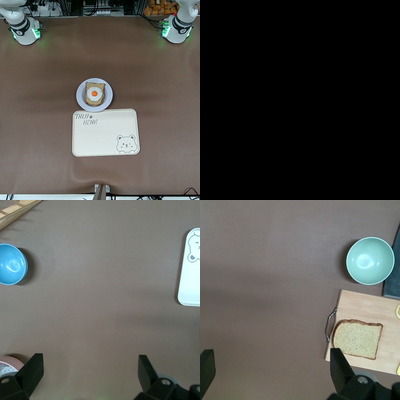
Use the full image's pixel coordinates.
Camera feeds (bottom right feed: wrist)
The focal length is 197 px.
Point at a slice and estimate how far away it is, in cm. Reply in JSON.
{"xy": [358, 339], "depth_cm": 61.2}
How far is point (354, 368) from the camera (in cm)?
62.8
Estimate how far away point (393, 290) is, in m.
0.60
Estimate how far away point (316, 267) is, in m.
0.60
